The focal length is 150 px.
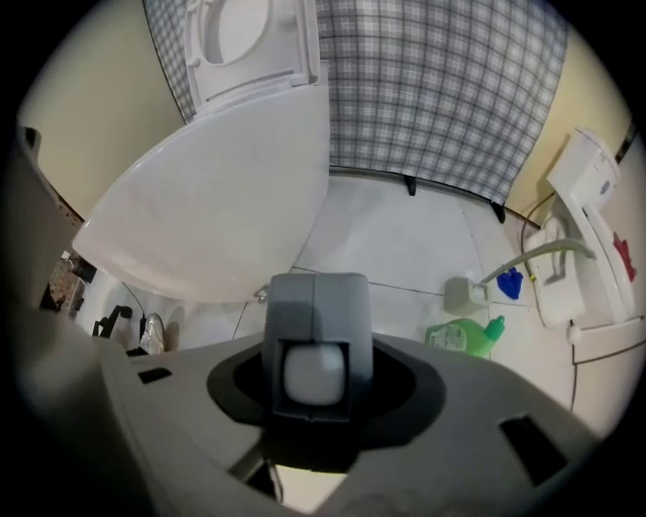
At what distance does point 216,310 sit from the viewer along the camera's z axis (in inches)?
16.35

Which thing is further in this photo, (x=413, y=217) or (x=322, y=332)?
(x=413, y=217)

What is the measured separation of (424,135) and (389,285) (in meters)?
0.602

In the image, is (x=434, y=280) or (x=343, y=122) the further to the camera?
(x=343, y=122)

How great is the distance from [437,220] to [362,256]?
387mm

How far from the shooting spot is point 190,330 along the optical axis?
38.5 centimetres

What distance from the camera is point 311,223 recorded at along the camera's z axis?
53.5cm

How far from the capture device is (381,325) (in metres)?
0.378

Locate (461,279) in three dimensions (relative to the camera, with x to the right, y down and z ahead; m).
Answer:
(0.472, 0.077, 0.410)

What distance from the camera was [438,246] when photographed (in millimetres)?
482

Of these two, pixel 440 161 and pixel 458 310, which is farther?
pixel 440 161

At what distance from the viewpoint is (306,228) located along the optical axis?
0.499 meters

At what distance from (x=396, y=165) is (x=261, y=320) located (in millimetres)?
808

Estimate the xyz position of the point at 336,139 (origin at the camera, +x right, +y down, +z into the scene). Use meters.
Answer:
(0.059, -0.513, 0.571)

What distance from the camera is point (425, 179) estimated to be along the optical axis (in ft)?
1.981

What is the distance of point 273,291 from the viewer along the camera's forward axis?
0.238 ft

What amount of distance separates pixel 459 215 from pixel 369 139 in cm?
53.0

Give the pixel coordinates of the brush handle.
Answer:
(551,247)
